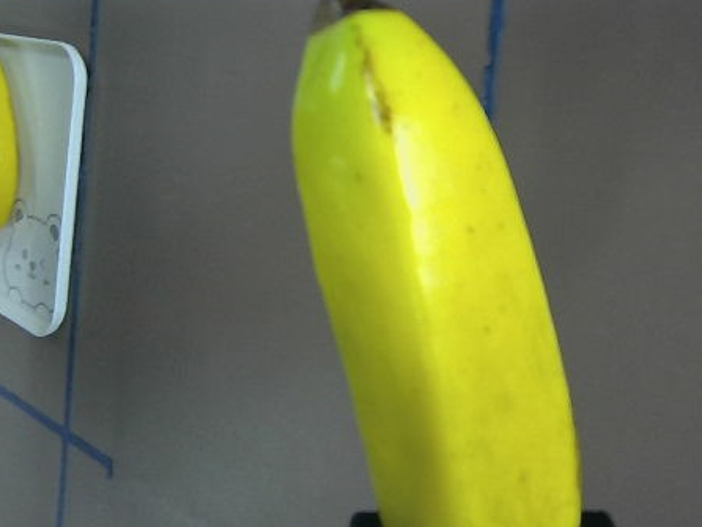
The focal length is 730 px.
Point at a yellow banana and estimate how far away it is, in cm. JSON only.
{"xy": [430, 290], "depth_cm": 12.7}
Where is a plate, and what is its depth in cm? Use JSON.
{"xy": [43, 243], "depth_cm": 67.9}
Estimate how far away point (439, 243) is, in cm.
12.9
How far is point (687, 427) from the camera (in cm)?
33.3
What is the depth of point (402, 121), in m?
0.133
